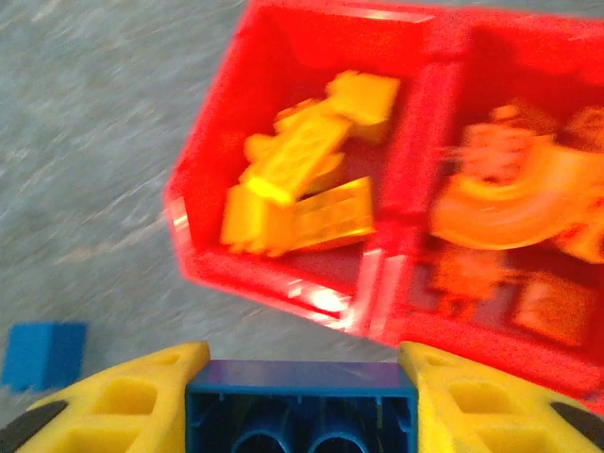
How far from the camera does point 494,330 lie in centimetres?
17.8

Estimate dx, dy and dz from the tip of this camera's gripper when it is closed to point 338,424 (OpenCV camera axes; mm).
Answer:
(6, 5, -20)

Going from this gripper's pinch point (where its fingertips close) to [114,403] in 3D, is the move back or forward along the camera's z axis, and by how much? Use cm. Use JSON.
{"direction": "back", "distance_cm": 2.3}

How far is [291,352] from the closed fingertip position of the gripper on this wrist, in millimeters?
151

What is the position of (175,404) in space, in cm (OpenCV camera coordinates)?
(-2.3, 3.2, 6.5)

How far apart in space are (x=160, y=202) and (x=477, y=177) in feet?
0.738

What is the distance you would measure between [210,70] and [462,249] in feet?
0.825

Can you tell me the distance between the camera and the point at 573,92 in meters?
0.208

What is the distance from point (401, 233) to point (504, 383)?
0.322 feet

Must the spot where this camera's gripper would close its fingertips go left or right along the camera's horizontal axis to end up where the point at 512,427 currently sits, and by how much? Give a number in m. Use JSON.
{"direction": "right", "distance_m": 0.032}

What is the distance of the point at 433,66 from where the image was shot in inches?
7.36

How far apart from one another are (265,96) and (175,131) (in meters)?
0.099

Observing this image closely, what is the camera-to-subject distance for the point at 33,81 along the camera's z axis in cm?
35.7

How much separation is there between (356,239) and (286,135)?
7.6 centimetres

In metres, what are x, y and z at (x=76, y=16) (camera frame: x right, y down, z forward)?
(-0.234, -0.212, 0.374)

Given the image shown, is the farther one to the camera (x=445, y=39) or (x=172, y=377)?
(x=445, y=39)

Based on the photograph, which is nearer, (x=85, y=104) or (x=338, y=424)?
(x=338, y=424)

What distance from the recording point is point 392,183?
0.173m

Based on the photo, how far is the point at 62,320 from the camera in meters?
0.275

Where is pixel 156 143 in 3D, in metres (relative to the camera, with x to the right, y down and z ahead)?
(-0.125, -0.066, 0.306)

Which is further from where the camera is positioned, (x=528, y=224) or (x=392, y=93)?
(x=392, y=93)

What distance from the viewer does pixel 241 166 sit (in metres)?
0.247

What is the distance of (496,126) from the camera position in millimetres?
201

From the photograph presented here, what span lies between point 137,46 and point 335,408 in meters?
0.375

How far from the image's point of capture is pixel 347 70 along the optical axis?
254mm

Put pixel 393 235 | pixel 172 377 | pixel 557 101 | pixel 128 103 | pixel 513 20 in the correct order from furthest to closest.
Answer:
pixel 128 103 → pixel 557 101 → pixel 513 20 → pixel 393 235 → pixel 172 377

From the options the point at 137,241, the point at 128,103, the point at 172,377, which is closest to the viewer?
the point at 172,377
